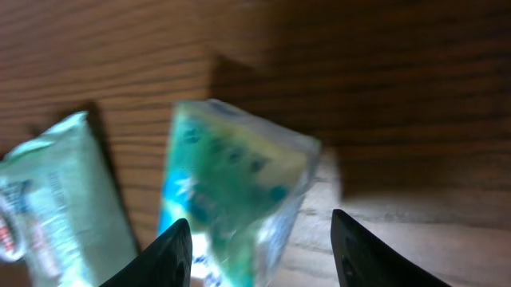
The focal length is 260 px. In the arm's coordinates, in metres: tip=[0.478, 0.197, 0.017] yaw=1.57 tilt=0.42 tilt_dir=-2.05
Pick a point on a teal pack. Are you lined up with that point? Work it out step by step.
Teal pack: pixel (242, 160)
Where the gripper would land: (252, 237)
Gap right in the image ~ -0.004 m
Gap up in the image ~ 0.029 m
Image right, in the arm's axes = (cos(yaw), sin(yaw)) = (cos(1.57), sin(1.57)) = (0.001, 1.000)
Image up, in the arm's axes = (-sin(yaw), cos(yaw)) = (-1.000, 0.001)
Move = gap right * image right + gap up * image up = -0.004 * (0.001, 1.000) + 0.029 * (-1.000, 0.001) = (-0.029, -0.004) m
Target = tip + move = (0.478, 0.197) + (-0.029, -0.004) = (0.449, 0.193) m
Length of the move = sqrt((-0.029)**2 + (-0.004)**2) = 0.029 m
Lined up (within 0.02 m)? 0.029 >= 0.02, so no
